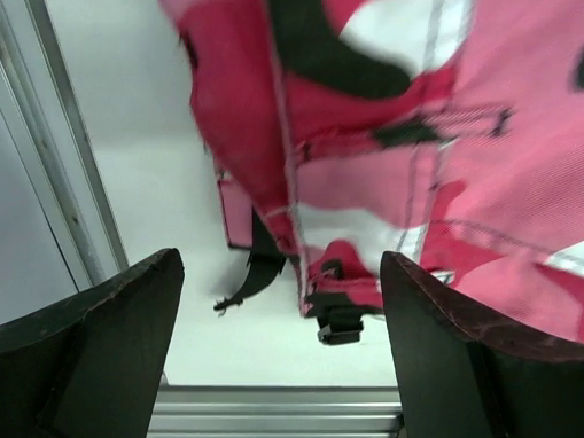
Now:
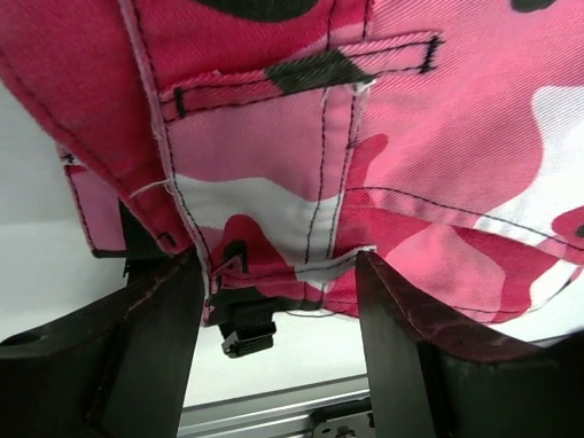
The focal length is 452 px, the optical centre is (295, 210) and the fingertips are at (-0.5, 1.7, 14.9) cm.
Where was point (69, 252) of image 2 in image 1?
[211, 242]
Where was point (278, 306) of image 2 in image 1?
[366, 310]
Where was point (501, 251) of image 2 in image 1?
[576, 287]
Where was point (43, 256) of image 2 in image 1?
[192, 243]
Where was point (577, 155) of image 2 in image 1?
out of view
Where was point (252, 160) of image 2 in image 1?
[355, 195]
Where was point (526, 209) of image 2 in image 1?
out of view
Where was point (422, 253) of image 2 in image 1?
[499, 280]
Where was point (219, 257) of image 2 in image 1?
[318, 268]
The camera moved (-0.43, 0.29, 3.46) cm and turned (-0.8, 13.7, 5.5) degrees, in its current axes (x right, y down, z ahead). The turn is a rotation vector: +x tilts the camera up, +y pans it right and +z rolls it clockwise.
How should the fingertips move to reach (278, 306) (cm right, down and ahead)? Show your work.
In image 1: (366, 310)
Lens distortion: too large to triangulate
Depth ≈ 15.3 cm
Right of the camera = (x - centre x) × depth / focal length = (278 - 295) × 15.3 / 452 = -0.6 cm
Down from the camera = (y - centre y) × depth / focal length = (306 - 210) × 15.3 / 452 = 3.2 cm
From the fingertips = (right, down, depth) - fingertips = (-0.6, 3.2, 15.3) - (-0.5, 1.7, 14.9) = (-0.1, 1.5, 0.4) cm
Is that point where the fingertips would close? maybe
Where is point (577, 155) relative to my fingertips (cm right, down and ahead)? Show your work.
In image 1: out of view, so can't triangulate
Depth ≈ 13.0 cm
Right of the camera = (x - centre x) × depth / focal length = (577 - 295) × 13.0 / 452 = 8.1 cm
Down from the camera = (y - centre y) × depth / focal length = (155 - 210) × 13.0 / 452 = -1.6 cm
From the fingertips = (right, down, depth) - fingertips = (8.1, -1.6, 13.0) - (-0.5, 1.7, 14.9) = (8.6, -3.3, -1.9) cm
Is that point where the fingertips would close? no
